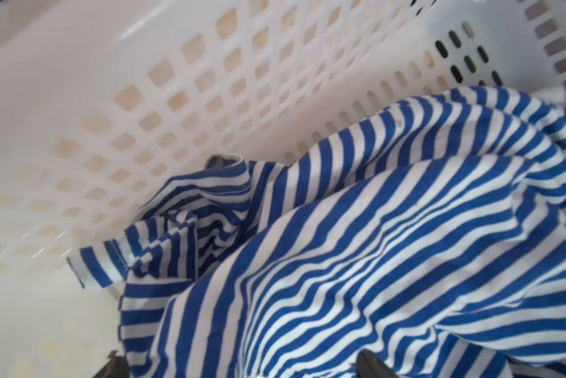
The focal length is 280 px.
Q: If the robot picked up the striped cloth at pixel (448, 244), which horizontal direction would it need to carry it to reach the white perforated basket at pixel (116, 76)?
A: Left.
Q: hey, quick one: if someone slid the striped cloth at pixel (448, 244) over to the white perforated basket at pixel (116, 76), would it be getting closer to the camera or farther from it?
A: Closer.
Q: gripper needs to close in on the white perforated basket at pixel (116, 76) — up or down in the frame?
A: Up.
